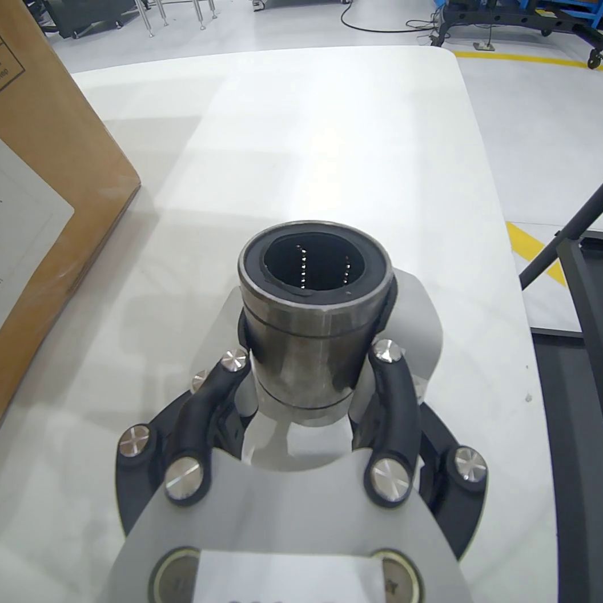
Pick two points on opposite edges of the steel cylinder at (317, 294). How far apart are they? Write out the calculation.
Actual span: about 7.5 cm
Opposite edges: (314, 221), (324, 416)
Span in pixels = sqrt((324 - 314)^2 + (416 - 221)^2) = 195 px
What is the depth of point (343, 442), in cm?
12.9
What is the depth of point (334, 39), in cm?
187.3
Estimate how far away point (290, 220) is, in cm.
19.9
